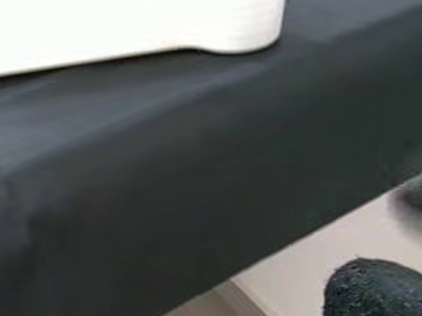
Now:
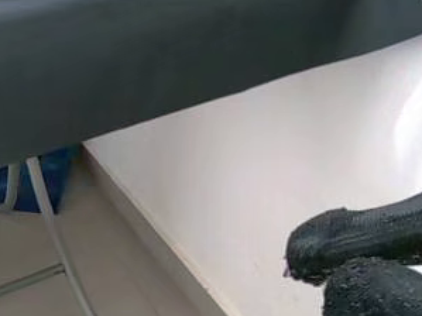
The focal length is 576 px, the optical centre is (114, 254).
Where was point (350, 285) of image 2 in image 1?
on the gripper
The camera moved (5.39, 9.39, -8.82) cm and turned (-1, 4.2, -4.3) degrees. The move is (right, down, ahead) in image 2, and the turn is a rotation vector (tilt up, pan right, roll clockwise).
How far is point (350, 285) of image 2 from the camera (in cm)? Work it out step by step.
In image 1: it moves with the camera, so can't triangulate
Depth by eye ≈ 9.4 cm
